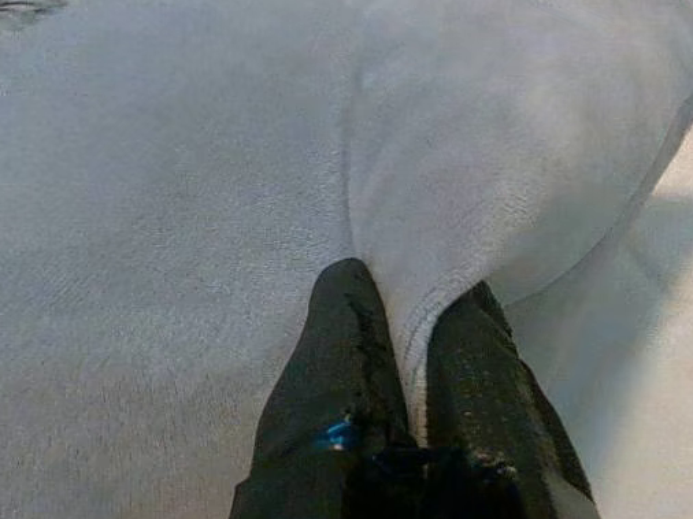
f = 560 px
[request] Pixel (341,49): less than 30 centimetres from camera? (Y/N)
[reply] Y
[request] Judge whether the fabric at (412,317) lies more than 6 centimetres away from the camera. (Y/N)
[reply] Y
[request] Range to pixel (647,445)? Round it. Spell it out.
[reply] twenty-three centimetres
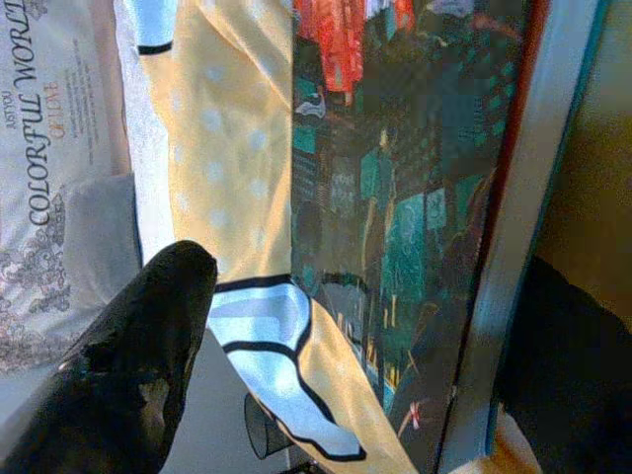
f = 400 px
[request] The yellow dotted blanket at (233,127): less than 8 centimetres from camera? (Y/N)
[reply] N
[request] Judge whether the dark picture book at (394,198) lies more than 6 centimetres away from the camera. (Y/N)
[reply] Y
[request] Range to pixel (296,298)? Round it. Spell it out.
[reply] twenty centimetres
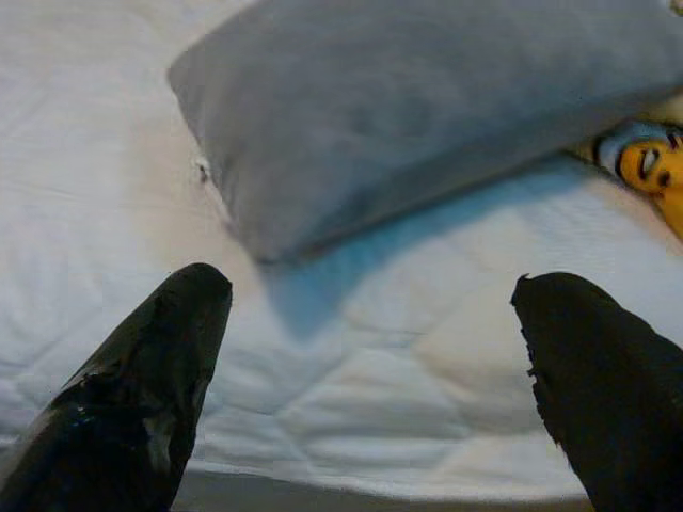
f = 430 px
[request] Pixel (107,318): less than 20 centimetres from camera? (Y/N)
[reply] N
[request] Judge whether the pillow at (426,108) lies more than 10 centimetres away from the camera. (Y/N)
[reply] Y
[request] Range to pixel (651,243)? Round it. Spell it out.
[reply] thirty-three centimetres
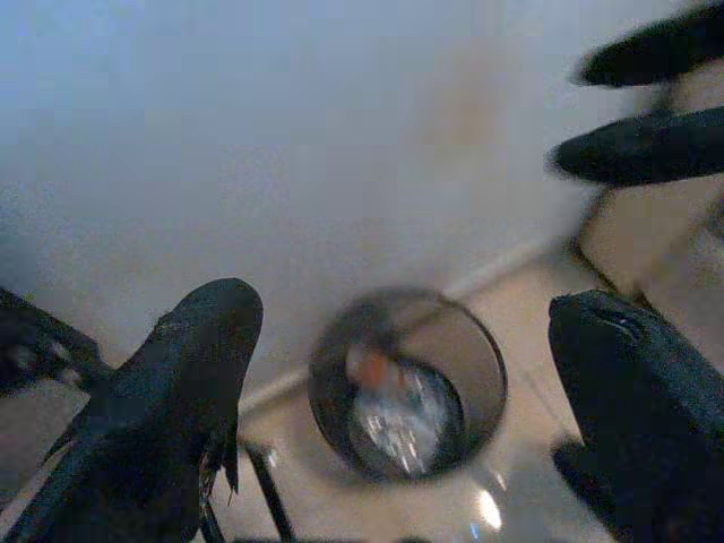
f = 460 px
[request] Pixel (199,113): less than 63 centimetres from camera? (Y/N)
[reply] Y
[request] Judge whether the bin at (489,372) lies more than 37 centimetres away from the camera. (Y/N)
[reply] Y
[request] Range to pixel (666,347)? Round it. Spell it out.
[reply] seven centimetres
